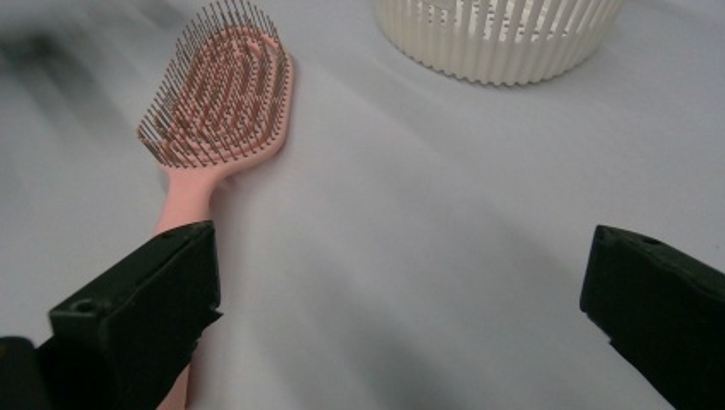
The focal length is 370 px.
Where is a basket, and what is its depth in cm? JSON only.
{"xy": [496, 41], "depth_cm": 18.7}
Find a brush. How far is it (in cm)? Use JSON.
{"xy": [212, 128], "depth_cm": 19.7}
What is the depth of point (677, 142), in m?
0.18
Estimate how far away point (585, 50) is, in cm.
20.2
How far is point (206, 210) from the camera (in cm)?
16.6
